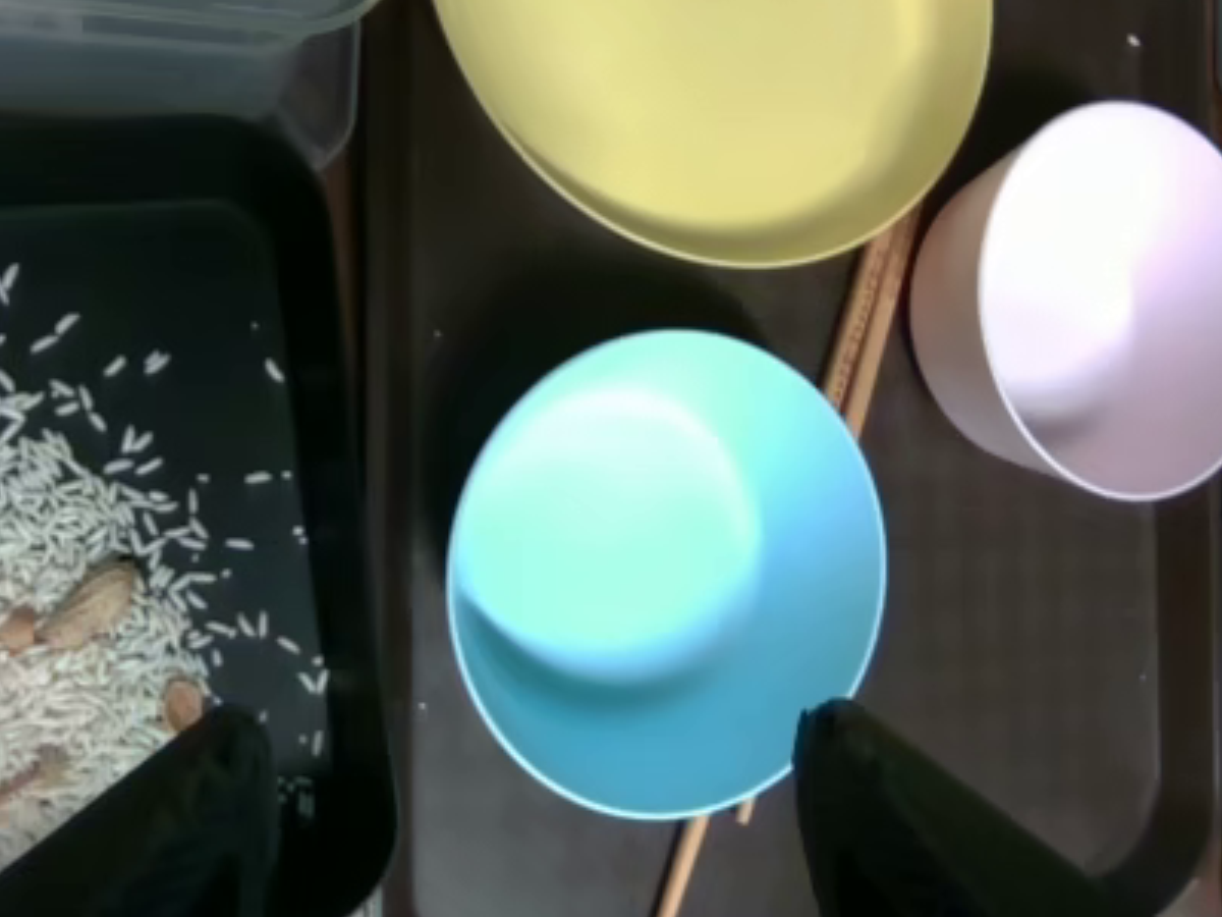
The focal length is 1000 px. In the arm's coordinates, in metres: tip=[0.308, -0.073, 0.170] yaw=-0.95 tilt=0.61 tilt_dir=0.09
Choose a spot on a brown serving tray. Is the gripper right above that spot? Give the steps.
Brown serving tray: pixel (435, 466)
Where the gripper would land: (304, 567)
Error right in the image ≈ 0.035 m
Error up in the image ≈ 0.027 m
Image right, in the arm's axes = (cos(yaw), sin(yaw)) = (cos(-0.95), sin(-0.95)) = (0.582, -0.813)
Image up, in the arm's axes = (-sin(yaw), cos(yaw)) = (0.813, 0.582)
Move = error right × image right + error up × image up = 0.035 × (0.582, -0.813) + 0.027 × (0.813, 0.582) = (0.042, -0.013) m
Goal = tip + move = (0.308, -0.073) + (0.042, -0.013) = (0.350, -0.086) m
Length of the move = √(0.042² + (-0.013)²) = 0.044 m
Lined up (within 0.02 m)? 0.044 ≥ 0.02, so no
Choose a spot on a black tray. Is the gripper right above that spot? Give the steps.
Black tray: pixel (7, 252)
Where the gripper would land: (304, 567)
Error right in the image ≈ -0.072 m
Error up in the image ≈ 0.078 m
Image right, in the arm's axes = (cos(yaw), sin(yaw)) = (cos(-0.95), sin(-0.95)) = (0.582, -0.813)
Image up, in the arm's axes = (-sin(yaw), cos(yaw)) = (0.813, 0.582)
Move = error right × image right + error up × image up = -0.072 × (0.582, -0.813) + 0.078 × (0.813, 0.582) = (0.022, 0.104) m
Goal = tip + move = (0.308, -0.073) + (0.022, 0.104) = (0.330, 0.031) m
Length of the move = √(0.022² + 0.104²) = 0.106 m
Lined up (within 0.02 m)? 0.106 ≥ 0.02, so no
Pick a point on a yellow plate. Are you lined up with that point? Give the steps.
Yellow plate: pixel (707, 35)
Where the gripper would land: (304, 567)
Error right in the image ≈ 0.117 m
Error up in the image ≈ 0.158 m
Image right, in the arm's axes = (cos(yaw), sin(yaw)) = (cos(-0.95), sin(-0.95)) = (0.582, -0.813)
Image up, in the arm's axes = (-sin(yaw), cos(yaw)) = (0.813, 0.582)
Move = error right × image right + error up × image up = 0.117 × (0.582, -0.813) + 0.158 × (0.813, 0.582) = (0.197, -0.003) m
Goal = tip + move = (0.308, -0.073) + (0.197, -0.003) = (0.505, -0.076) m
Length of the move = √(0.197² + (-0.003)²) = 0.197 m
Lined up (within 0.02 m)? 0.197 ≥ 0.02, so no
